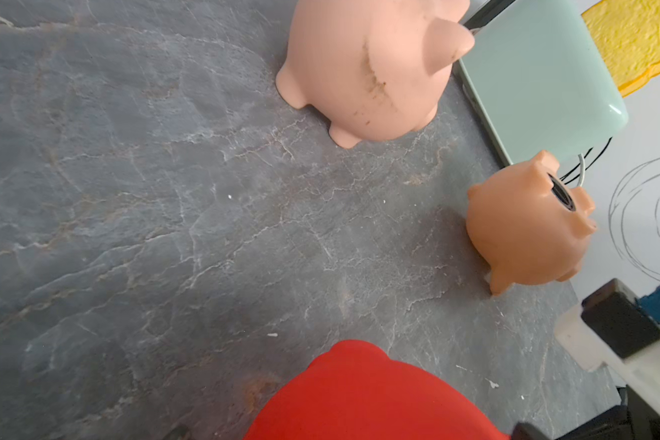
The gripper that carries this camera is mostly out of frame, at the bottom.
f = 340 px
Operator: Which way is the pale pink piggy bank at (378, 39) from the fingertips, left or right, and how far? (Unit: cm) Leave out the unit. Positive means right.
Robot: +1.6
Operator: Does the TCP fall short of the pale pink piggy bank at (378, 39) after 8.3 cm along its heading?
Robot: Yes
